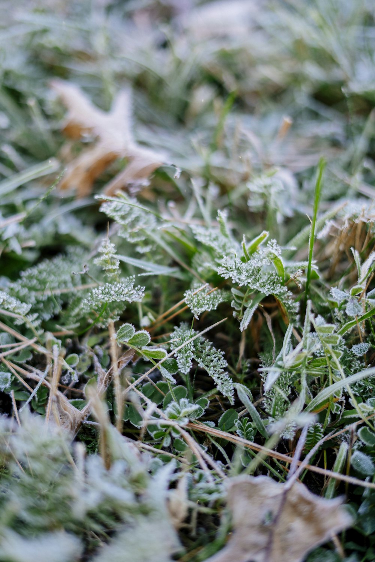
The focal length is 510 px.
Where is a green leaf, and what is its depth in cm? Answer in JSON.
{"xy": [337, 468], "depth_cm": 17.7}
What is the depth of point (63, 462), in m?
0.17
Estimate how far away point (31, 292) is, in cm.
22.4
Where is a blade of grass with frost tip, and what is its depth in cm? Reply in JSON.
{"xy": [314, 222], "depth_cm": 19.9}
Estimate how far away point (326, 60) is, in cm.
33.2
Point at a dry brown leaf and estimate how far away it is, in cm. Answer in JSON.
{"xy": [105, 141], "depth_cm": 27.2}
